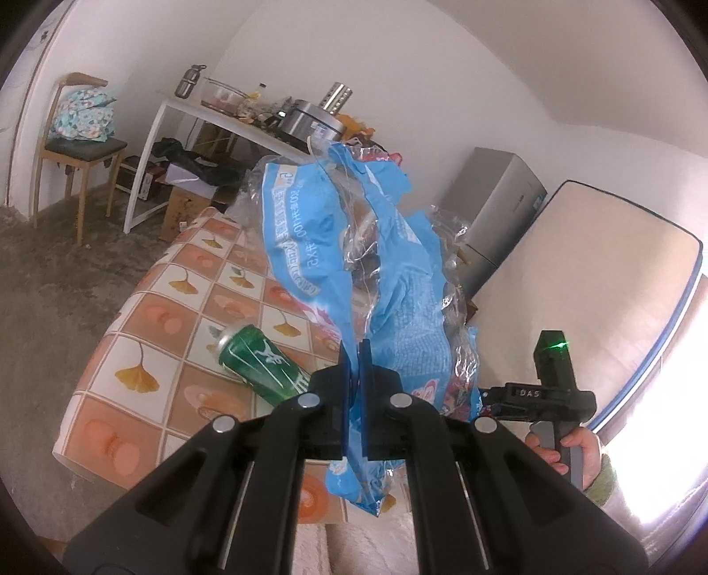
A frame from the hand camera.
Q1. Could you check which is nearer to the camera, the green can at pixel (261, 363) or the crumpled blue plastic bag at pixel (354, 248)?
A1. crumpled blue plastic bag

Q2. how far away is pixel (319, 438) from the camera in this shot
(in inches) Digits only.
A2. 3

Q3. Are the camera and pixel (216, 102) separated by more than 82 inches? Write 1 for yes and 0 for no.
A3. 0

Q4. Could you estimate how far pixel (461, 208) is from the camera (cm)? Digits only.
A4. 221

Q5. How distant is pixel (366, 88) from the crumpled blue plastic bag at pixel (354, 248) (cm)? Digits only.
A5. 242

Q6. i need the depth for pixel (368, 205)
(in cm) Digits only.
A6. 13

